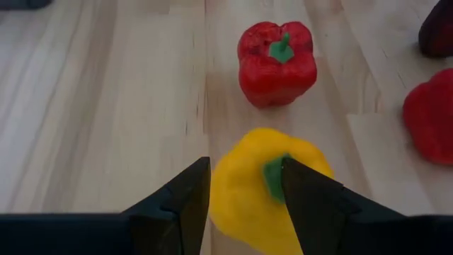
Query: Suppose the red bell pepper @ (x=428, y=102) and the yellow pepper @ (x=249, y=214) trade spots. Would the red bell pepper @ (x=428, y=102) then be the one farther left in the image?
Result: yes
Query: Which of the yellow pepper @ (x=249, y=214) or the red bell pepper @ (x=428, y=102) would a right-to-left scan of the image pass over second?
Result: the yellow pepper
